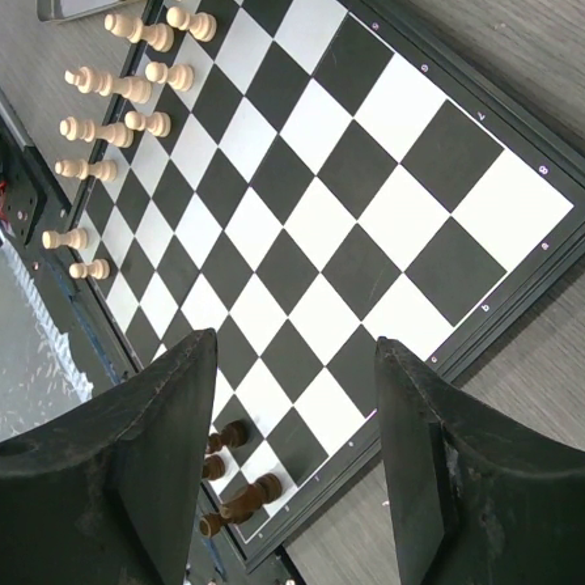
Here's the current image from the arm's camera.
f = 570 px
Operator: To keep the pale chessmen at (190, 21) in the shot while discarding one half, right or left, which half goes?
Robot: right
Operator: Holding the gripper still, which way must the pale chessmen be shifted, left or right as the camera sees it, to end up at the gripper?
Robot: right
